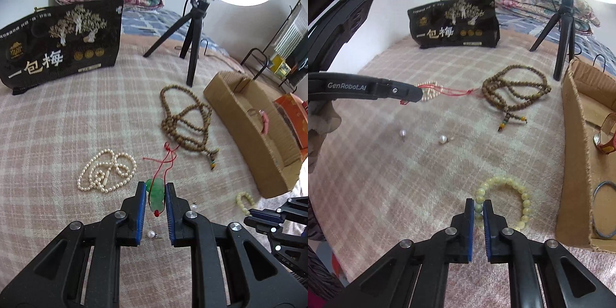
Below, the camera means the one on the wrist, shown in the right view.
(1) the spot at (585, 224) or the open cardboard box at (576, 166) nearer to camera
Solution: The spot at (585, 224), it seems.
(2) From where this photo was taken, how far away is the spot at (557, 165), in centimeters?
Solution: I'd estimate 14 centimeters.
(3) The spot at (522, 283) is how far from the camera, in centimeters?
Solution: It's roughly 4 centimeters from the lens.
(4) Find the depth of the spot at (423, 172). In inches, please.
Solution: Estimated at 6 inches.
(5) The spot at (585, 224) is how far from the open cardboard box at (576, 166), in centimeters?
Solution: ~6 centimeters
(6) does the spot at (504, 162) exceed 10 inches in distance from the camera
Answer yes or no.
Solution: no
